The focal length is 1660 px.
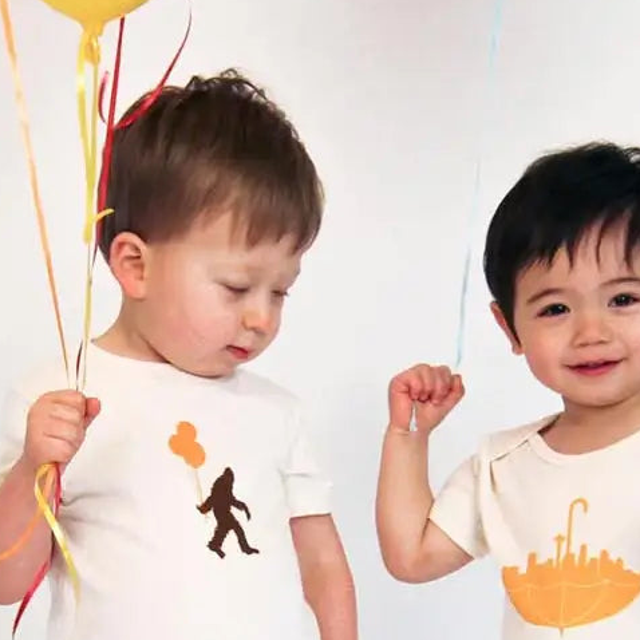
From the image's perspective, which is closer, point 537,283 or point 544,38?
point 537,283

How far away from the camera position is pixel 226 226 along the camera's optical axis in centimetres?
132

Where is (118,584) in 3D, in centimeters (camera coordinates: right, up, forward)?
(-16, -20, 128)

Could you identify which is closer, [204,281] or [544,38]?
[204,281]

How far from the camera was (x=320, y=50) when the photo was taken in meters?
1.84

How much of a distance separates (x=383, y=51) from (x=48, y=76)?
366mm

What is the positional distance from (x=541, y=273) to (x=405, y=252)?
18.6 inches

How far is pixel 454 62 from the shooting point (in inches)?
73.5

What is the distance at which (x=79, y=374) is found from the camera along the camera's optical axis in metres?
1.30

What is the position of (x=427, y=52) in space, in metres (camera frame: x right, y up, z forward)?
(0.12, 0.30, 1.87)

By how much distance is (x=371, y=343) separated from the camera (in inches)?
72.1

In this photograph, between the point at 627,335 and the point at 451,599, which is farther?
the point at 451,599

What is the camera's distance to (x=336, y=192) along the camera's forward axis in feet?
6.05

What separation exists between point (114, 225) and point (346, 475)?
561 mm

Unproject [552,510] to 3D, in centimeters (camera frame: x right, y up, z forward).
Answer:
(19, -16, 137)

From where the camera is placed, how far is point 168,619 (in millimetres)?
1267

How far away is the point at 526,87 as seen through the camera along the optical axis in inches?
72.9

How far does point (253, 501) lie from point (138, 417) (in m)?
0.11

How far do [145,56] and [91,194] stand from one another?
0.60m

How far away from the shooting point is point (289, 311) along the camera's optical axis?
5.99 ft

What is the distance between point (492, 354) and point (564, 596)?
20.9 inches
